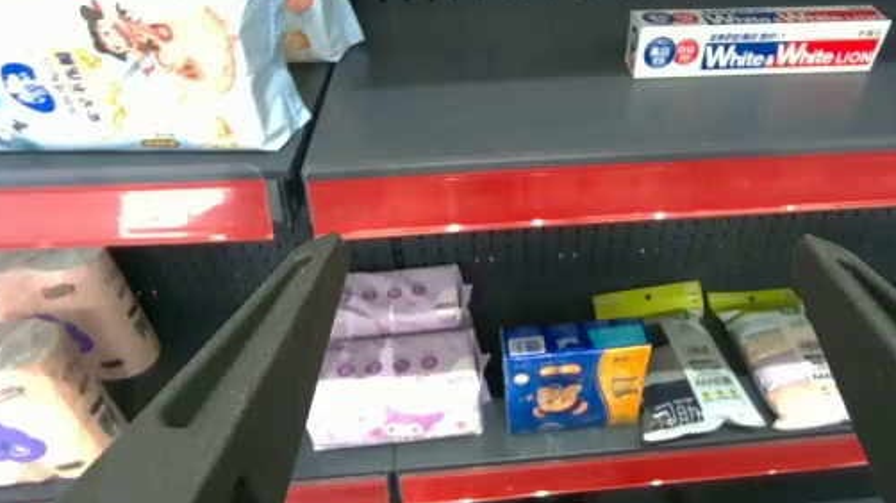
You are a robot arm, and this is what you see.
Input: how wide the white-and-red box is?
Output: approx. 54 mm
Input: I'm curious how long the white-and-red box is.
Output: approx. 223 mm
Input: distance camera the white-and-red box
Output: approx. 487 mm
